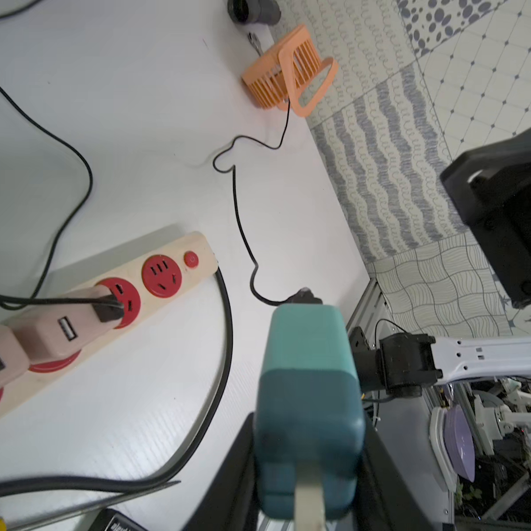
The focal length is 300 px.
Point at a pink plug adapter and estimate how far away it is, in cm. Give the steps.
Pixel: (53, 330)
Endpoints: (57, 305), (80, 349)
Span in the image = sqrt((80 - 57)^2 + (349 - 305)^2) = 50 px
Real span: about 2.5 cm
Depth = focal length * real span / span in the image = 300 * 2.5 / 50 = 15.0 cm
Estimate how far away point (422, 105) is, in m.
0.58
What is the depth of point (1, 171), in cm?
20.9
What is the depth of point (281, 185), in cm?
50.7
